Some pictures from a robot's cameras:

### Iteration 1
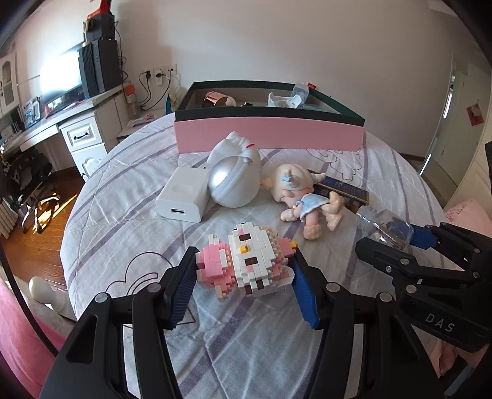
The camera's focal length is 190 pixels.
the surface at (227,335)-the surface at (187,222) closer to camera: The surface at (227,335)
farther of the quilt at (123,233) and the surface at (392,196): The surface at (392,196)
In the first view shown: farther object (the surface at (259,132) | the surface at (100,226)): The surface at (259,132)

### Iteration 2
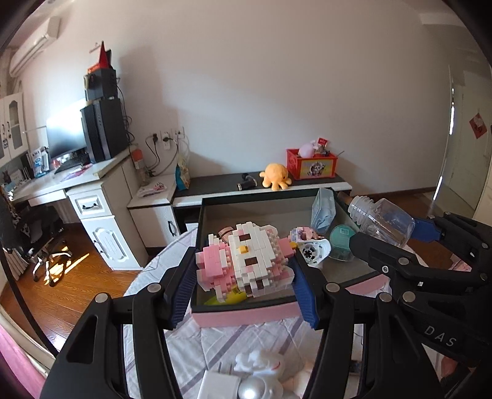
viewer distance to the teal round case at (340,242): 26.8 centimetres
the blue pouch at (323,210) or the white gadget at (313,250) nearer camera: The white gadget

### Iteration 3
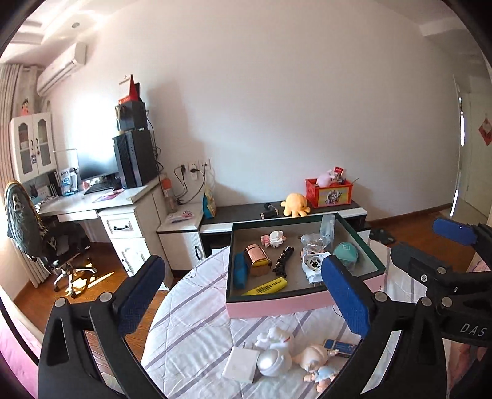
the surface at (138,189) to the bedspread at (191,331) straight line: 100.9 centimetres

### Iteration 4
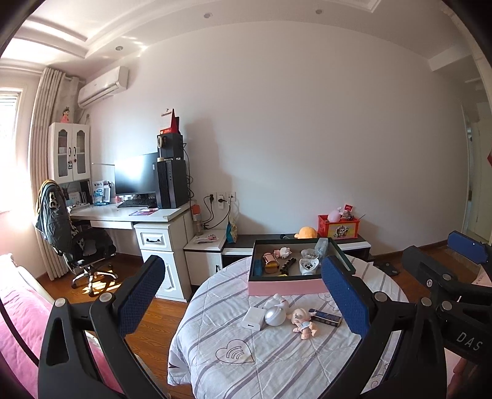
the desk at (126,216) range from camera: 122.9 centimetres
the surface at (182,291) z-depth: 128.6 centimetres
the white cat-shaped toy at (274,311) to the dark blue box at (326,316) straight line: 11.3 centimetres
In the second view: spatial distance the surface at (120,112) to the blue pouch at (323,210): 129.5 centimetres

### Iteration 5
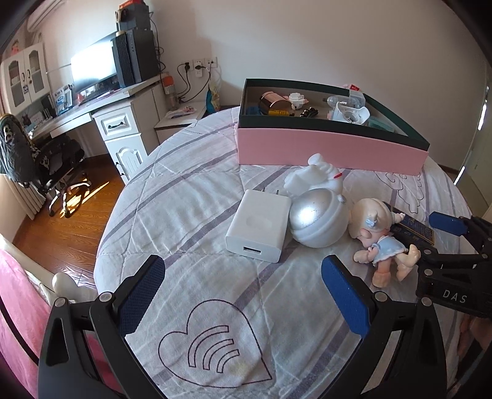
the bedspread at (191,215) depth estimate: 16.0 centimetres
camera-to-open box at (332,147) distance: 18.8 centimetres
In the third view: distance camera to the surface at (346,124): 128.5 centimetres
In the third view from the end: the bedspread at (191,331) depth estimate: 24.4 centimetres
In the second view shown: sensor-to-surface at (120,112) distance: 96.3 centimetres
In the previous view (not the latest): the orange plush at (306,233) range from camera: 135.1 centimetres
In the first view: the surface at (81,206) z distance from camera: 15.8 centimetres
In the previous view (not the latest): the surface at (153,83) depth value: 153.0 centimetres
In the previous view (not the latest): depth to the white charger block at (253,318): 33.2 centimetres
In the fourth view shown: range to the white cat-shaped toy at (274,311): 32.5 centimetres
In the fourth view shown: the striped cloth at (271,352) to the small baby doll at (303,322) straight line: 9.2 centimetres
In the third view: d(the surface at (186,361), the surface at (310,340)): 18.3 centimetres
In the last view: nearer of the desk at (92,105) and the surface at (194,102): The desk at (92,105)
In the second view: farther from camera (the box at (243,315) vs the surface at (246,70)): The surface at (246,70)
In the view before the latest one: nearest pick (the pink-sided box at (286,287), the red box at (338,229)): The pink-sided box
